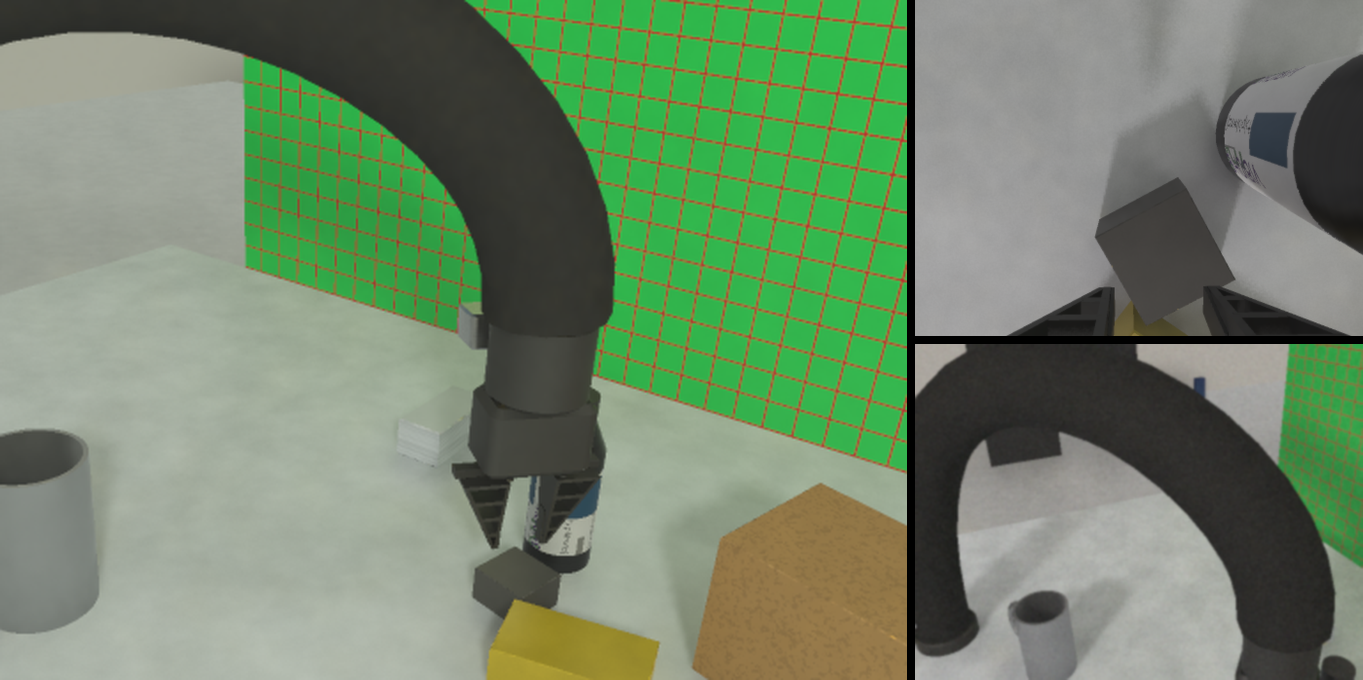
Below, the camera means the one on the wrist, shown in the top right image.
Find the distance between the block at pixel (1162, 251) and the camera. 142 millimetres
Roughly how far is the bottle at pixel (1352, 149) from the block at pixel (1162, 251) in the actual scene? 87 millimetres
How far are the spot at pixel (1134, 178) and the spot at pixel (1308, 300) from each other? 97 millimetres
What distance is the bottle at pixel (1352, 149) from the camera at? 68 millimetres
At what distance from the camera does the spot at pixel (1111, 192) appear? 163 millimetres
Distance of the spot at pixel (1112, 97) from the lens? 157 millimetres
Tell me the distance from the viewpoint to the spot at pixel (1243, 125). 123 millimetres
Please report the distance between the lens and the spot at pixel (993, 215). 163 millimetres
